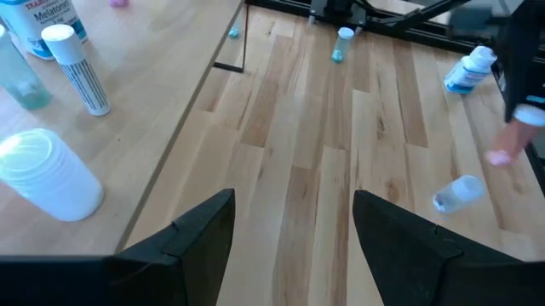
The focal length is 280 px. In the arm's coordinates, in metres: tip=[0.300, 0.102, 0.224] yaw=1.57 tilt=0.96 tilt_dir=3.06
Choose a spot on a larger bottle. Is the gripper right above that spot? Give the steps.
Larger bottle: at (29, 15)
Going straight down, the gripper lands at: (258, 295)
Gap right in the image ≈ -0.207 m
Gap up in the image ≈ 0.174 m
Image right, in the arm's axes = (cos(yaw), sin(yaw)) = (cos(1.57), sin(1.57)) = (0.001, 1.000)
Image up, in the arm's axes = (-sin(yaw), cos(yaw)) = (-1.000, 0.001)
Move = gap right * image right + gap up * image up = -0.207 * (0.001, 1.000) + 0.174 * (-1.000, 0.001) = (-0.174, -0.207) m
New position = tip + move = (0.300, 0.102) + (-0.174, -0.207) = (0.126, -0.105) m
Distance to move = sqrt((-0.174)^2 + (-0.207)^2) = 0.270 m
Lined up (within 0.02 m)? 0.270 >= 0.02, so no
